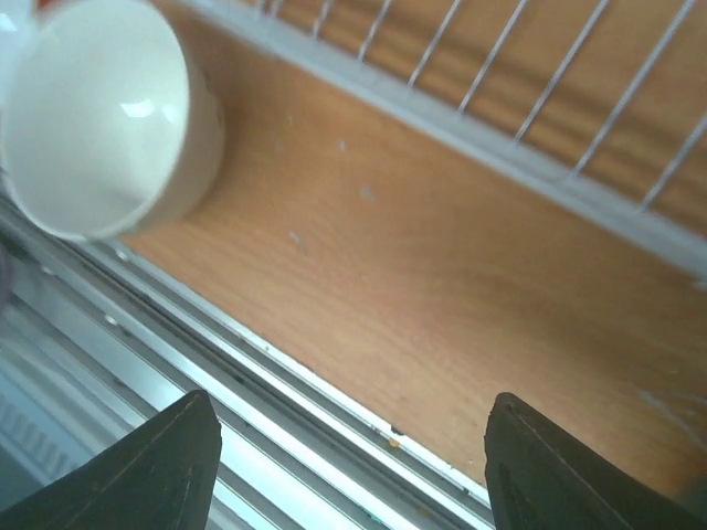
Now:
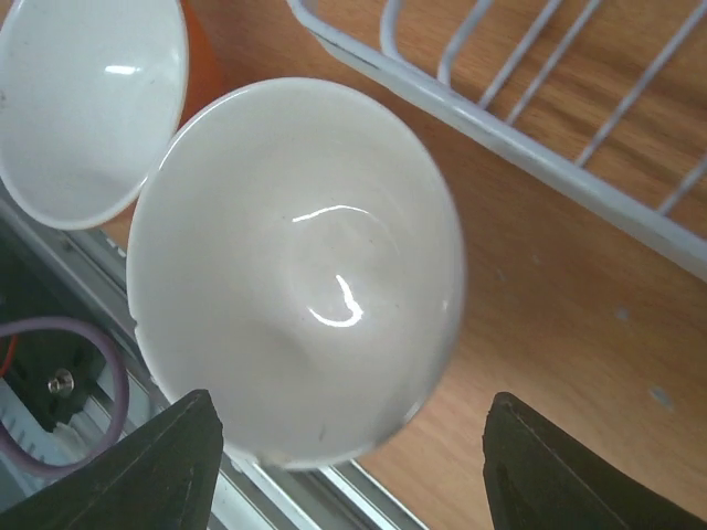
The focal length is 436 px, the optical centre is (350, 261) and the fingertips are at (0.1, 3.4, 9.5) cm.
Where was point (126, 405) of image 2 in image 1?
[12, 285]
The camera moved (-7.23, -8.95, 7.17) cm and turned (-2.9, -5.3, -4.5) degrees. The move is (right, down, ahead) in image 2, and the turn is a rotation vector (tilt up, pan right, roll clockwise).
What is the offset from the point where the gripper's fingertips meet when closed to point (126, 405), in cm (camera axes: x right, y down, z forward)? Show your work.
Match in image 1: (12, 285)
Lens distortion: small
Without the rotation = (12, 285) rotated by (2.9, 5.3, 4.5) degrees = (72, 239)
Shift in y = 239 − 405 = -166 px
Pixels from centre = 239 − 261 = -22 px
Depth = (focal length × move down − pixels from centre × move ahead) / shift = (436 × (-8.95) − (-22) × 7.17) / (-166) = (-3902.2 − (-157.74)) / (-166) = -3744.46 / (-166) = 22.6 cm
Right of the camera ≈ -11.8 cm
Down from the camera ≈ 7.5 cm
Offset = (right, down, depth) − fingertips = (-11.8, 7.5, 22.6) − (0.1, 3.4, 9.5) = (-11.9, 4.1, 13.1) cm
Between the fingers? no
